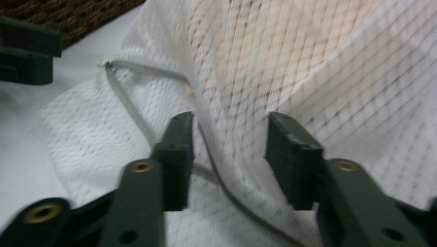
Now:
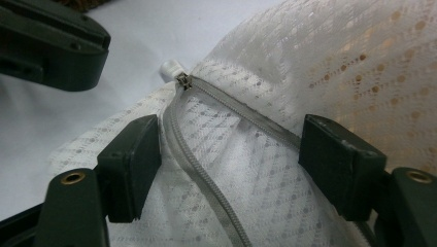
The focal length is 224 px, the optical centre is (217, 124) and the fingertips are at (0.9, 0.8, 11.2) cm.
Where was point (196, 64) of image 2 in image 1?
[114, 55]
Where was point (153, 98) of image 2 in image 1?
[92, 78]
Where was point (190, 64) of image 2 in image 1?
[111, 56]
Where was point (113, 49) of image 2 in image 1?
[73, 59]
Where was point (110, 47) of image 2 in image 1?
[65, 57]
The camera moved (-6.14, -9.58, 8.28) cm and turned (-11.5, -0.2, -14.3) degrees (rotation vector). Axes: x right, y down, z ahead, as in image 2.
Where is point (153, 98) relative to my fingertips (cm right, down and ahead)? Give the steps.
Same point in image 1: (92, 78)
Lens distortion: small
Without the rotation = (92, 78) rotated by (11.5, 0.2, 14.3) degrees = (105, -4)
Parallax in y = -4 - 98 = -102 px
Pixels from centre = -4 - 124 = -128 px
Depth = (focal length * move down - pixels from centre * move ahead) / parallax = (224 * (-9.58) - (-128) * 8.28) / (-102) = (-2145.92 - (-1059.84)) / (-102) = -1086.08 / (-102) = 10.6 cm
Right of the camera = (x - centre x) * depth / focal length = (153 - 217) * 10.6 / 224 = -3.0 cm
Down from the camera = (y - centre y) * depth / focal length = (98 - 124) * 10.6 / 224 = -1.2 cm
From the fingertips = (right, down, depth) - fingertips = (-3.0, -1.2, 10.6) - (0.9, 0.8, 11.2) = (-3.9, -2.0, -0.6) cm
Between the fingers? no
